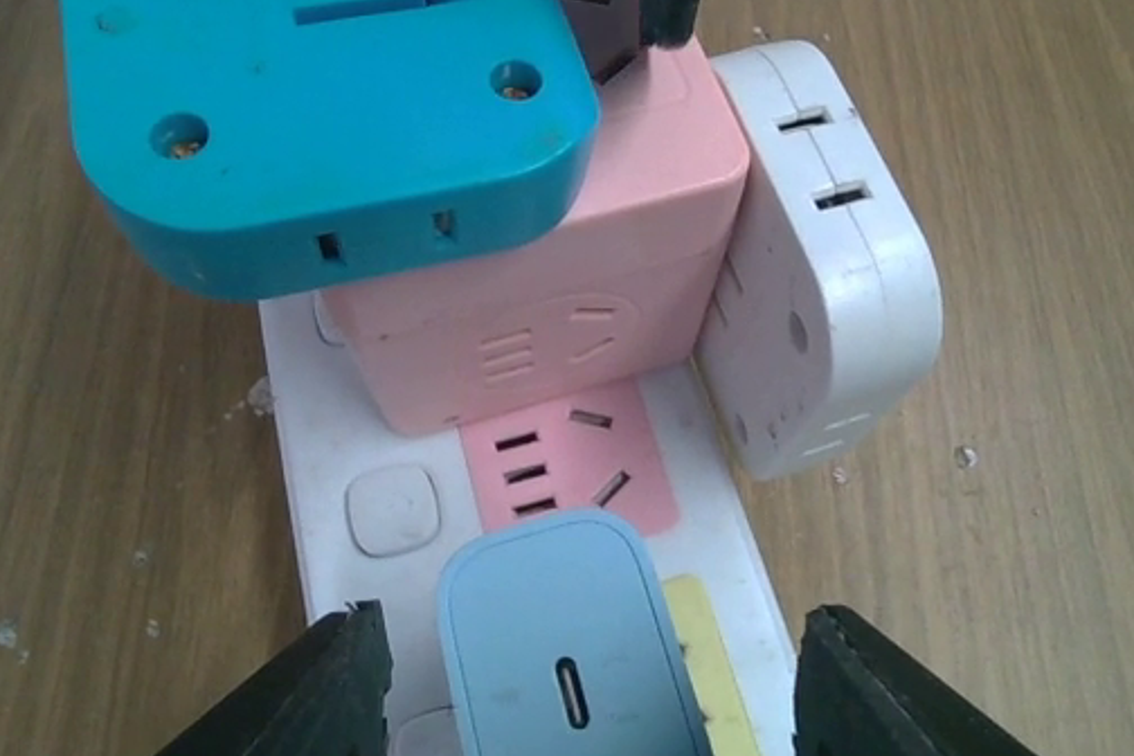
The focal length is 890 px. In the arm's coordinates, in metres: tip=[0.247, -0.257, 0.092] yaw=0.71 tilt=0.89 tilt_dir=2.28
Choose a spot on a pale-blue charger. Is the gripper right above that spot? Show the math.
Pale-blue charger: at (568, 664)
Spot straight below the gripper: (589, 674)
Offset right in the image ≈ -0.003 m
Offset up in the image ≈ 0.001 m
Image right, in the arm's axes = (cos(yaw), sin(yaw)) = (cos(0.71), sin(0.71)) = (0.758, 0.652)
Image up, in the arm's axes = (-sin(yaw), cos(yaw)) = (-0.652, 0.758)
Move = offset right · image right + offset up · image up = -0.003 · (0.758, 0.652) + 0.001 · (-0.652, 0.758) = (-0.003, -0.001) m
Goal = tip + move = (0.247, -0.257) + (-0.003, -0.001) = (0.244, -0.258) m
Length of the move = √((-0.003)² + (-0.001)²) = 0.003 m
Lined up (within 0.02 m)? 0.003 < 0.02, so yes
